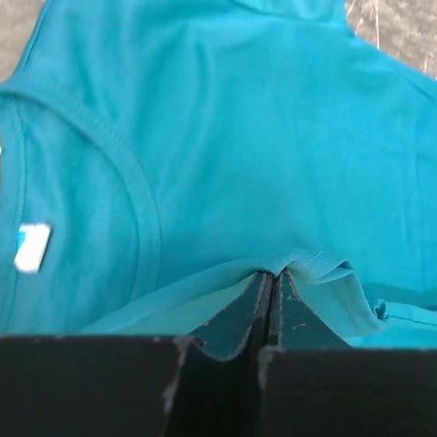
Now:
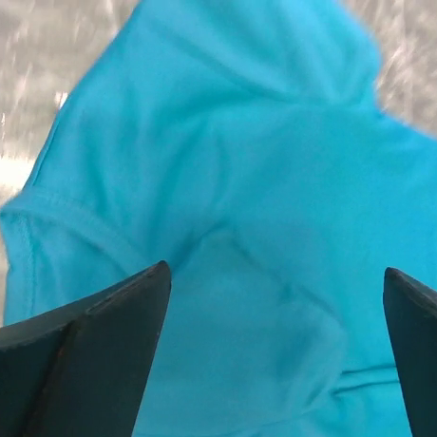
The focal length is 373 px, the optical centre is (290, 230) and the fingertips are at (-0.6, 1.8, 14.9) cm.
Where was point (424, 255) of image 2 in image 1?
[399, 175]
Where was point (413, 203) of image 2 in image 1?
[387, 125]
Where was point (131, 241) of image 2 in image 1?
[119, 135]
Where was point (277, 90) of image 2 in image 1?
[253, 2]
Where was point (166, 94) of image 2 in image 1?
out of view
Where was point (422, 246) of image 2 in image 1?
[397, 167]
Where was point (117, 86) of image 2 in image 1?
out of view
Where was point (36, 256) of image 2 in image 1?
[27, 141]
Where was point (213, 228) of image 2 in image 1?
[196, 130]
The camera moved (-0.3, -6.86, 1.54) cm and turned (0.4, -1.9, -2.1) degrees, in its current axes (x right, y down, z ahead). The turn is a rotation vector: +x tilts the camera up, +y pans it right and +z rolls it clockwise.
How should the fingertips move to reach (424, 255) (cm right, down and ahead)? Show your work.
In image 1: (399, 175)
Lens distortion: small
Corrected for the turn = (399, 175) rotated by (-0.4, 1.9, 2.1) degrees = (414, 181)
Disparity in y = 181 − 255 = -74 px
Pixels from centre = 181 − 230 = -49 px
Depth = (focal length × move down − pixels from centre × move ahead) ÷ disparity = (373 × (-6.86) − (-49) × 1.54) ÷ (-74) = (-2558.78 − (-75.46)) ÷ (-74) = -2483.32 ÷ (-74) = 33.6 cm
Right of the camera = (x − centre x) × depth ÷ focal length = (424 − 290) × 33.6 ÷ 373 = 12.1 cm
Down from the camera = (y − centre y) × depth ÷ focal length = (255 − 230) × 33.6 ÷ 373 = 2.3 cm
Offset = (right, down, depth) − fingertips = (12.1, 2.3, 33.6) − (-0.6, 1.8, 14.9) = (12.7, 0.5, 18.7) cm
Would closing now pinch that exact spot? no
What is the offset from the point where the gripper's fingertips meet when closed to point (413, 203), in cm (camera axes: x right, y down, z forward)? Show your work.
In image 1: (387, 125)
Lens distortion: small
Corrected for the turn = (387, 125) rotated by (-0.4, 1.9, 2.1) degrees = (404, 131)
Disparity in y = 131 − 203 = -72 px
Pixels from centre = 131 − 230 = -99 px
Depth = (focal length × move down − pixels from centre × move ahead) ÷ disparity = (373 × (-6.86) − (-99) × 1.54) ÷ (-72) = (-2558.78 − (-152.46)) ÷ (-72) = -2406.32 ÷ (-72) = 33.4 cm
Right of the camera = (x − centre x) × depth ÷ focal length = (413 − 290) × 33.4 ÷ 373 = 11.0 cm
Down from the camera = (y − centre y) × depth ÷ focal length = (203 − 230) × 33.4 ÷ 373 = -2.4 cm
Offset = (right, down, depth) − fingertips = (11.0, -2.4, 33.4) − (-0.6, 1.8, 14.9) = (11.6, -4.2, 18.5) cm
Would closing now pinch that exact spot? no
